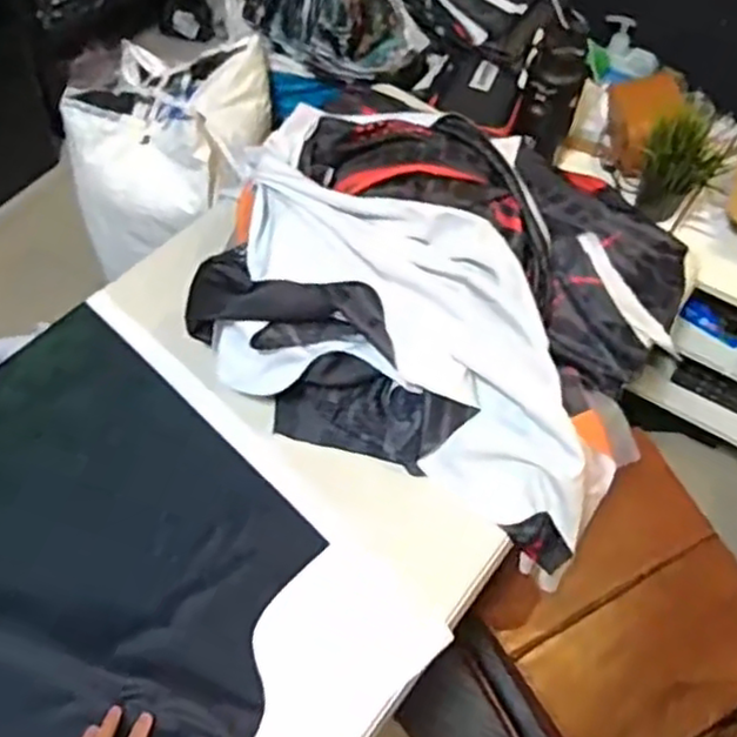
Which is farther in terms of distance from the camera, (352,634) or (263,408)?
(263,408)

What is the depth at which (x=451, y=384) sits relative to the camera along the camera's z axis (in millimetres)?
859

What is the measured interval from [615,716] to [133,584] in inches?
25.28

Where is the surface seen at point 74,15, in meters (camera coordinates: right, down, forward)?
(-0.762, -0.920, 2.037)

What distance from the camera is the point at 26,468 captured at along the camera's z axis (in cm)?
86.6

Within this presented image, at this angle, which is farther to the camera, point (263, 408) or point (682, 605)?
point (682, 605)

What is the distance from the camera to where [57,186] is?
2.03 metres

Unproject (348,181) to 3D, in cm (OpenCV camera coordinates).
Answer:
(-2.2, -22.5, 92.8)

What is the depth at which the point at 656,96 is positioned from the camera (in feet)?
4.37

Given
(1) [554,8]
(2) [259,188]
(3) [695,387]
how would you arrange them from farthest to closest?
(3) [695,387]
(1) [554,8]
(2) [259,188]

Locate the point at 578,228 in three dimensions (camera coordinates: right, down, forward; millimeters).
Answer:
(297, -196, 1068)

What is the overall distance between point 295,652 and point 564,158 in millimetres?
962

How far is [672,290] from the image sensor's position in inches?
41.31

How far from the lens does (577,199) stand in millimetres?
1065

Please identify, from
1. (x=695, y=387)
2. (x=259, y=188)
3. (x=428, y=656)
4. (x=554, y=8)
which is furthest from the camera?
(x=695, y=387)

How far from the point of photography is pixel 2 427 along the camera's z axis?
0.89m

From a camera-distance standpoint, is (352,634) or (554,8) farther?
(554,8)

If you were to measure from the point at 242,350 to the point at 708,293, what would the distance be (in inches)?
32.64

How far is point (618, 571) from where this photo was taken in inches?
42.96

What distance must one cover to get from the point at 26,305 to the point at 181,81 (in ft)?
2.98

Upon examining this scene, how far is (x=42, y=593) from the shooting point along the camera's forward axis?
0.79 meters

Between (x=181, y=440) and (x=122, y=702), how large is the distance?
0.29 metres

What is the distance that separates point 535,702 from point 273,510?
0.47 metres
